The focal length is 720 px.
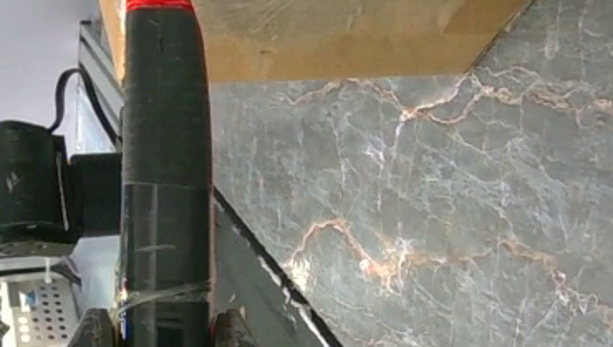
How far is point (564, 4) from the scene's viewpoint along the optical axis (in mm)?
218

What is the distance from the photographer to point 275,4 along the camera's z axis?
0.191 metres

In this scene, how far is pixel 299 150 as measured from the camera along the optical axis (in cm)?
35.4

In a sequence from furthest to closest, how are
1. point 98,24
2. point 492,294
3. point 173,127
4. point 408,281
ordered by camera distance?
point 98,24, point 408,281, point 492,294, point 173,127

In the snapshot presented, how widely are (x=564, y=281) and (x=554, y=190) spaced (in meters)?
0.026

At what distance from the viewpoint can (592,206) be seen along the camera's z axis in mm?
211

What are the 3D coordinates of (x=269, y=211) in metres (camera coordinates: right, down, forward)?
(-0.021, 0.021, 0.385)

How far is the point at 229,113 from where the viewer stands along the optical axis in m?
0.424

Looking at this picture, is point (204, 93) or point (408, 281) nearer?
point (204, 93)

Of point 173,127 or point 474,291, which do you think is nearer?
point 173,127

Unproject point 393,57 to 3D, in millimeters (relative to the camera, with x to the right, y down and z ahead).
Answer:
(25, -34, 228)

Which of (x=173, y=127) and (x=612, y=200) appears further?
(x=612, y=200)

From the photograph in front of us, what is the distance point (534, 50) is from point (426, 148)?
5.7 centimetres

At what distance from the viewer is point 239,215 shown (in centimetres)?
42.0

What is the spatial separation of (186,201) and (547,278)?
13.6cm

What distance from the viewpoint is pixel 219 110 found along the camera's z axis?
0.437 meters

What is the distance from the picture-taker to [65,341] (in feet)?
2.637

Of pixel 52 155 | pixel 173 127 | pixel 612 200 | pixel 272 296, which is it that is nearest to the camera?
pixel 173 127

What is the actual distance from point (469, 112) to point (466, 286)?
0.058 metres

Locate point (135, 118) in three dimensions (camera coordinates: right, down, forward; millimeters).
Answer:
(-32, -10, 130)

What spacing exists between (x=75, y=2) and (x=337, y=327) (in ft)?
1.873

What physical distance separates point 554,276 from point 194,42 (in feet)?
0.451

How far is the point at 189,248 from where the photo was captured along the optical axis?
0.124 metres
